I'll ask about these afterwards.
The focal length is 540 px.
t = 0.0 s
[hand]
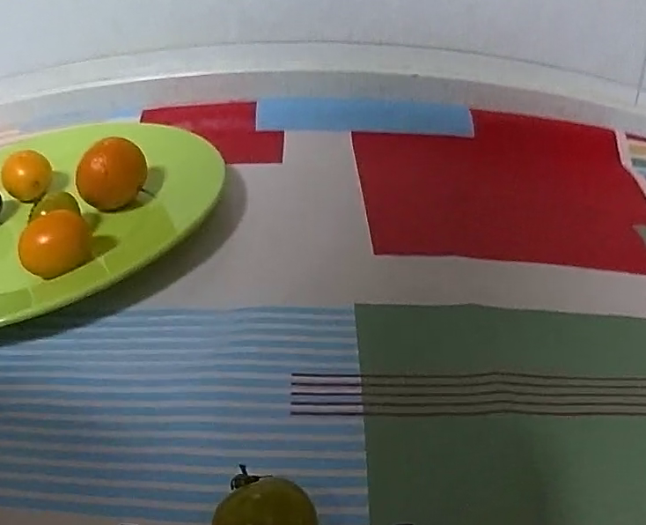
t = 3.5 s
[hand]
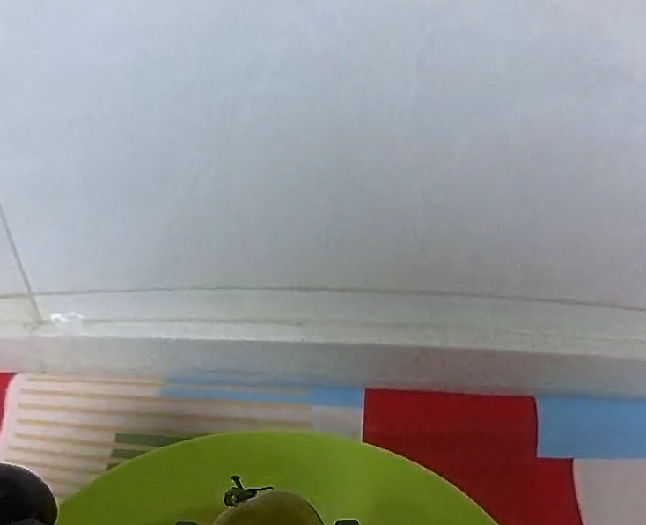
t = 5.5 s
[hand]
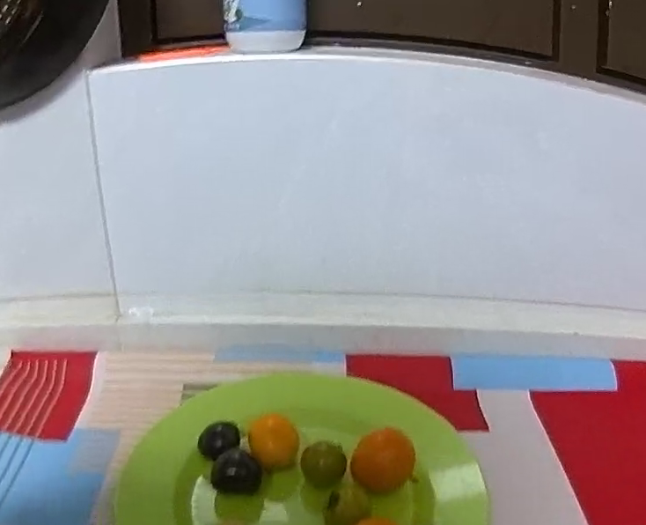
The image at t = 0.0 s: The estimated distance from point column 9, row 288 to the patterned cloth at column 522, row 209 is 0.277 m.
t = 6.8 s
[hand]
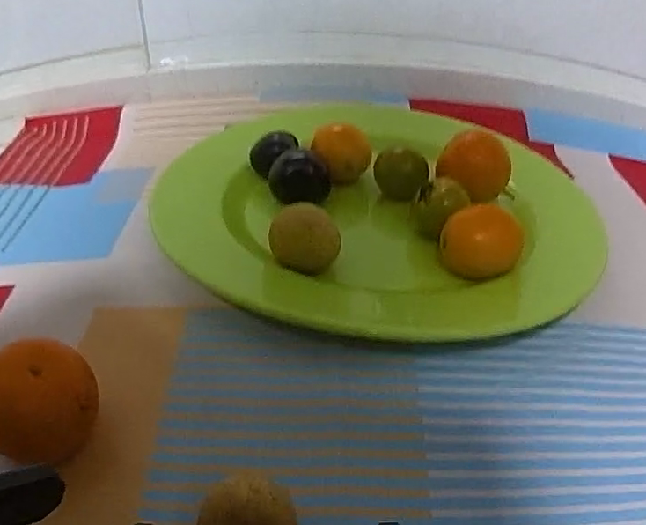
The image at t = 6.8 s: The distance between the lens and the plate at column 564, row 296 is 0.196 m.
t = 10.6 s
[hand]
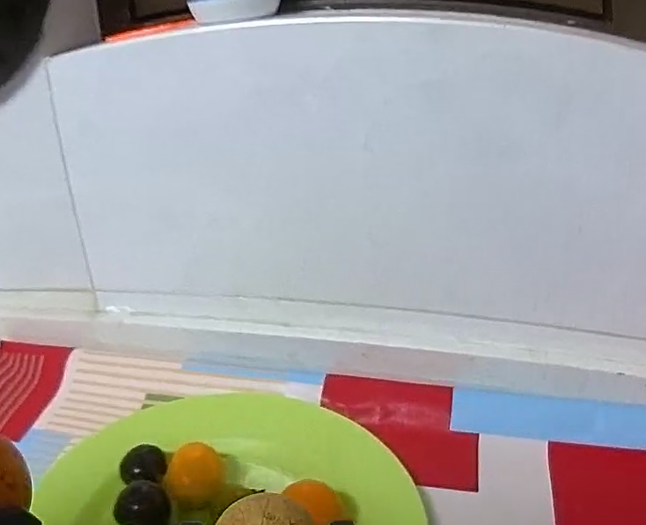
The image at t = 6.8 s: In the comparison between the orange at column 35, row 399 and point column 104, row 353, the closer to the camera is the orange at column 35, row 399.
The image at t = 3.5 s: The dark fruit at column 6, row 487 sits 0.124 m from the camera.
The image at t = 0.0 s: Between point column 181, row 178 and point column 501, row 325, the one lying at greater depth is point column 181, row 178.
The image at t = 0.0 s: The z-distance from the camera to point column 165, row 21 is 0.369 m.
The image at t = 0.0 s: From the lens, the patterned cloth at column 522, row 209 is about 0.304 m away.
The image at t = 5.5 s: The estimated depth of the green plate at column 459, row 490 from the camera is 0.289 m.
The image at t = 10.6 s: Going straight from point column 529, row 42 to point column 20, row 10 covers 0.303 m.
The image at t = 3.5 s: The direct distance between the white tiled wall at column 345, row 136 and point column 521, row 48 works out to 0.082 m.
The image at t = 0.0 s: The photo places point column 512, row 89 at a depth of 0.386 m.
